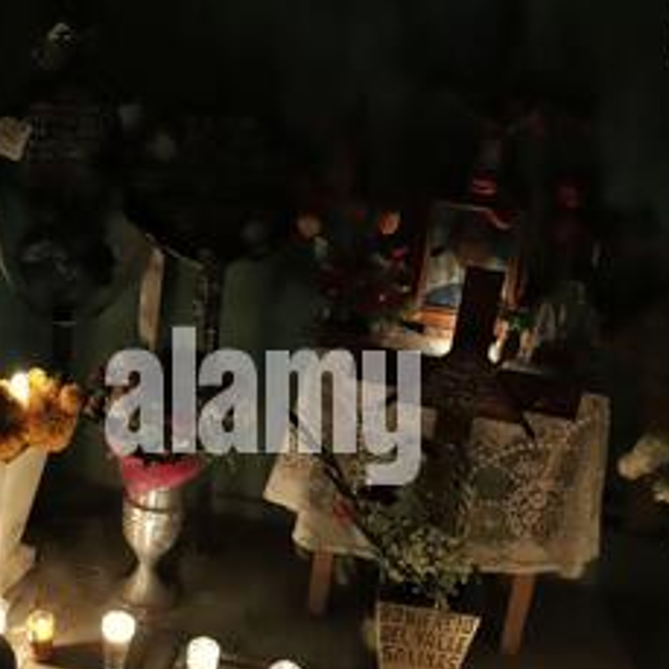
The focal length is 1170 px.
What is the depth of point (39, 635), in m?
3.863
